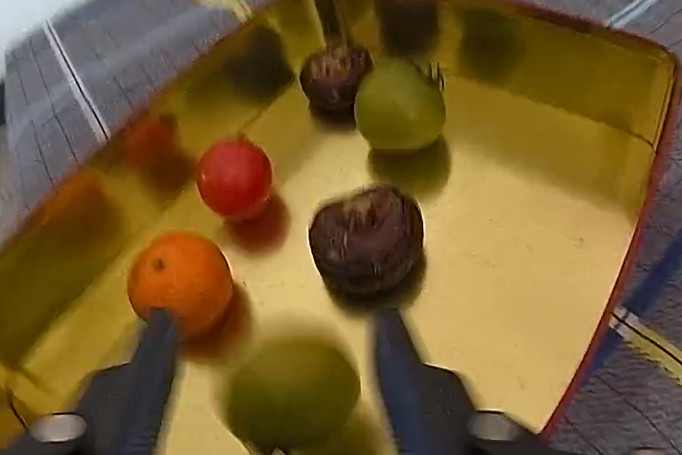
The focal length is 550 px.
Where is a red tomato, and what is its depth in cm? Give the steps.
Pixel: (235, 170)
Endpoints: (204, 154), (267, 202)
Size in the image = √((267 - 204)² + (202 - 154)²) = 79 px
Physical size ≈ 3.0 cm
Depth = focal length × physical size / size in the image = 550 × 3.0 / 79 = 20.9 cm
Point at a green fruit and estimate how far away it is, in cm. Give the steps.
Pixel: (398, 102)
Endpoints: (400, 59), (400, 150)
Size in the image = 150 - 59 = 91 px
Physical size ≈ 3.6 cm
Depth = focal length × physical size / size in the image = 550 × 3.6 / 91 = 21.8 cm
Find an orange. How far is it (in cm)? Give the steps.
Pixel: (180, 275)
Endpoints: (135, 259), (229, 303)
Size in the image = √((229 - 135)² + (303 - 259)²) = 104 px
Physical size ≈ 3.6 cm
Depth = focal length × physical size / size in the image = 550 × 3.6 / 104 = 19.0 cm
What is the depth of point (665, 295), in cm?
14.5
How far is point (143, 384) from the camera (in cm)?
9.0
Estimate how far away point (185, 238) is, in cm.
18.9
